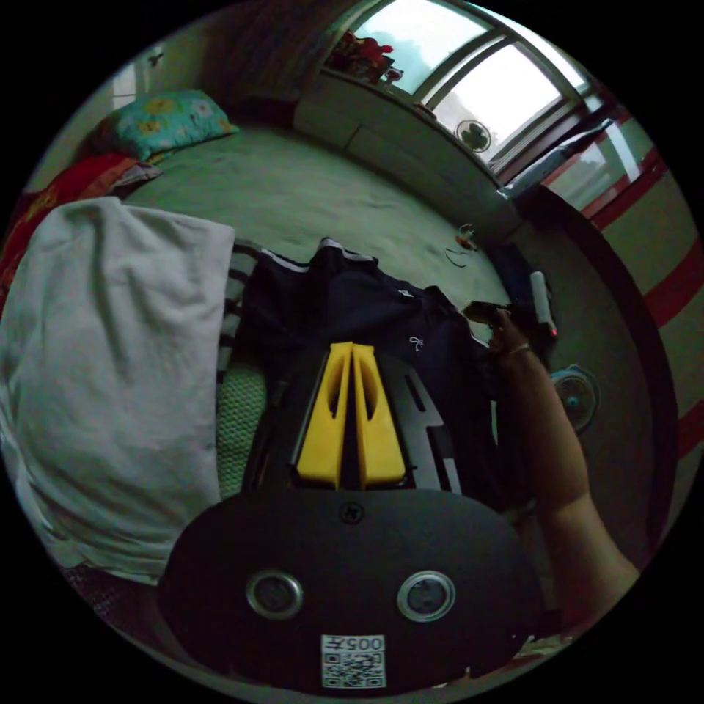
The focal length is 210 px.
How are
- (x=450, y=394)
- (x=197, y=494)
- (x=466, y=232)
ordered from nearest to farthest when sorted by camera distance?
(x=197, y=494)
(x=450, y=394)
(x=466, y=232)

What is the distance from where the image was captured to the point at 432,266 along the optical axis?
84.7 centimetres

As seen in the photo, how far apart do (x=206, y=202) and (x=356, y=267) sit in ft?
1.627

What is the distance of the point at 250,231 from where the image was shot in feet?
1.410

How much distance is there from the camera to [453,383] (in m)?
0.542

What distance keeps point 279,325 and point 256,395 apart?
126mm

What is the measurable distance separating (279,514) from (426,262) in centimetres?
98.7

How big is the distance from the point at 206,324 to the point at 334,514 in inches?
9.79

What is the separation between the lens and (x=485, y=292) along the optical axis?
3.679 feet

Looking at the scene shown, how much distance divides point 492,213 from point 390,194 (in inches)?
50.58

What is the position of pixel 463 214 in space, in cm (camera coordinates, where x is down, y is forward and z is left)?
(-139.8, 156.4, -106.9)

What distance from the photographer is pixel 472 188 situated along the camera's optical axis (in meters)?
1.312

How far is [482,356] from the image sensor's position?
26.59 inches

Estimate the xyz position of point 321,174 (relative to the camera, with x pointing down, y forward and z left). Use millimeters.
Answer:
(-883, 759, 157)

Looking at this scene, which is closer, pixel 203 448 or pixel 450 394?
pixel 203 448

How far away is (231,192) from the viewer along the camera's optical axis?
0.454 metres

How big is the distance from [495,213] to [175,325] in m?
2.496

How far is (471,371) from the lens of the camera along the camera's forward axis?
1.987 feet

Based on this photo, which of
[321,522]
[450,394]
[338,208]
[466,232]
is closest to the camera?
[321,522]

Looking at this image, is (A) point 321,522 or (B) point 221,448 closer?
(A) point 321,522

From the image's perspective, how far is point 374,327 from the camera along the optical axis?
18.73 inches

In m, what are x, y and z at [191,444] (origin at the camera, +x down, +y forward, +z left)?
(0.096, 0.173, 0.180)

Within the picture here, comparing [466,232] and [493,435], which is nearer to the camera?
[493,435]
